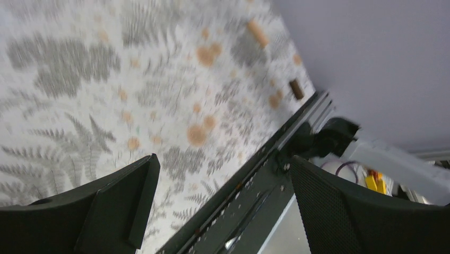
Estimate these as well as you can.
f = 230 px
What is the projected distance from the fingertips to the cloth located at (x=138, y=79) along the approach direction (inches)?
Answer: About 9 inches
From the jaws, how far left or right is the cloth (inches)?
Answer: Left 6 inches
